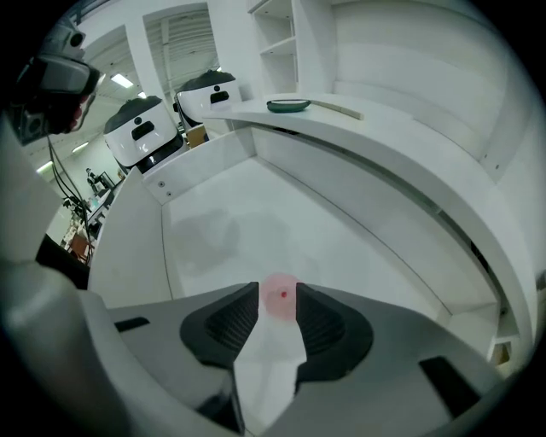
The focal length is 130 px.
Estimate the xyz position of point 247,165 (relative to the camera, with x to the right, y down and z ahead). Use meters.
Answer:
(-0.068, -0.138, 0.310)

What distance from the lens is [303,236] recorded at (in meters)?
0.178

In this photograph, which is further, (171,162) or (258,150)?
(258,150)

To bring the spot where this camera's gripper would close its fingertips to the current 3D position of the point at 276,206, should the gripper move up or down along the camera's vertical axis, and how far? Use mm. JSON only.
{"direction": "up", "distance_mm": 76}

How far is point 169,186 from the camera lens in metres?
0.248

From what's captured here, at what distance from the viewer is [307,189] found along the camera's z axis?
0.767ft

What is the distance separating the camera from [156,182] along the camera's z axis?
0.735ft

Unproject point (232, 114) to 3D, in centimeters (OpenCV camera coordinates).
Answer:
(-8.4, -21.0, 21.0)

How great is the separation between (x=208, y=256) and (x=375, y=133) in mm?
242

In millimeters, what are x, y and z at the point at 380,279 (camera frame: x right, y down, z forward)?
(135, 77, 128)

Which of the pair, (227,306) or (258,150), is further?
(258,150)

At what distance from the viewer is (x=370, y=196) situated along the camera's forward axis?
5.42 inches

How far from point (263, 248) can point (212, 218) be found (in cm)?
11.3

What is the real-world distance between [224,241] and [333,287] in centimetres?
16.3

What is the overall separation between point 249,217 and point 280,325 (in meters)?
0.159

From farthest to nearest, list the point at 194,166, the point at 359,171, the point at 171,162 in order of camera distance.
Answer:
the point at 194,166, the point at 171,162, the point at 359,171

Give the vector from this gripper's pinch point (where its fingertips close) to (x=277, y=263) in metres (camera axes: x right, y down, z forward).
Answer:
(0.011, 0.004, 0.054)

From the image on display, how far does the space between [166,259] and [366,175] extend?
1.046 ft

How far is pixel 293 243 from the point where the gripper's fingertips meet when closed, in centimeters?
7.8

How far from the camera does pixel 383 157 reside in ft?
0.224

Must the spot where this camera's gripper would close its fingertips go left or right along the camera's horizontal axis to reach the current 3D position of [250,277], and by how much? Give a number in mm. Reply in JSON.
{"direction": "left", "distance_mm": 23}

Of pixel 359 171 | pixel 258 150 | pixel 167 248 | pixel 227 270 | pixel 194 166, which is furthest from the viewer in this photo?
pixel 258 150

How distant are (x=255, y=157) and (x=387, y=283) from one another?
381 millimetres

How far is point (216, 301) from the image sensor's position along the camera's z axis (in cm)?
6.7

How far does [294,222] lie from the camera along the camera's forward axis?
194 mm

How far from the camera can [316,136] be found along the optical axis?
0.345 feet

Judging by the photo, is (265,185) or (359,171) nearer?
(359,171)
